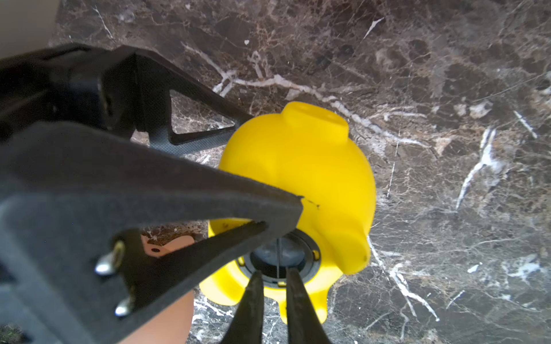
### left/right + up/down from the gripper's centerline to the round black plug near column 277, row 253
Move 0.1 cm right and 0.4 cm up to align with the round black plug near column 277, row 253.

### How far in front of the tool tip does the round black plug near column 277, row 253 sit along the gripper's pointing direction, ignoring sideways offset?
1.2 cm forward.

